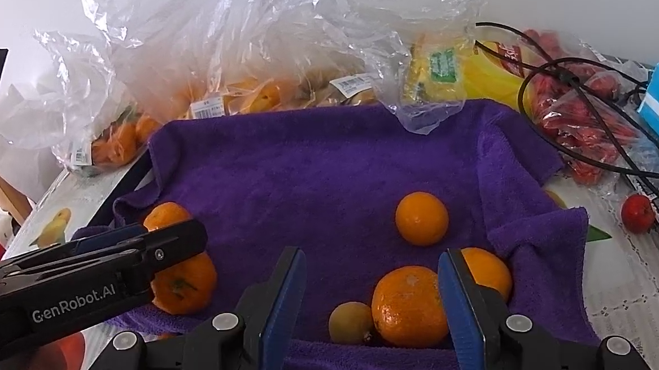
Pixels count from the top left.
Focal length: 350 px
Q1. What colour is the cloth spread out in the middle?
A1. The cloth is purple.

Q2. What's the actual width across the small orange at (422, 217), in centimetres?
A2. About 3.3 cm.

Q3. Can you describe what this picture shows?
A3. Black robot grippers reach over a cloth with several round fruits on it, with plastic bags of produce and dark cables behind.

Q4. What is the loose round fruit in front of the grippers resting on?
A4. A soft towel

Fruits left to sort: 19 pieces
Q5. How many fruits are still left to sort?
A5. 19 pieces

